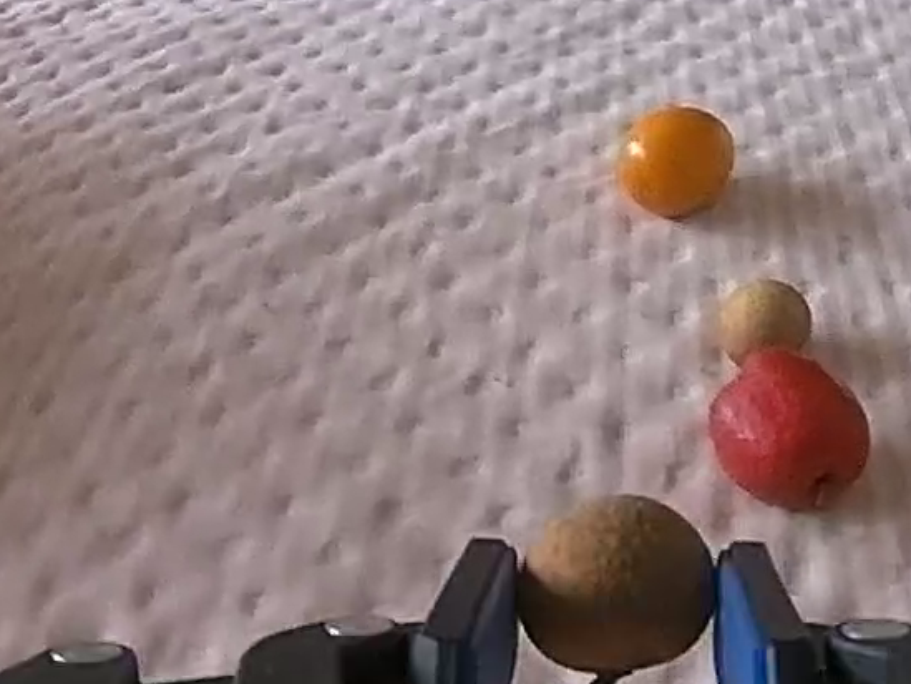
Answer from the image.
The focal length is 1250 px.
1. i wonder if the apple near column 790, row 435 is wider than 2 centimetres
yes
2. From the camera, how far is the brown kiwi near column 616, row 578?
Maybe 14.3 centimetres.
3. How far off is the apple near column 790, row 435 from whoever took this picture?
26.6 centimetres from the camera.
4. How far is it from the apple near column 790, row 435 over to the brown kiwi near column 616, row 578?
Straight line: 12.9 centimetres.
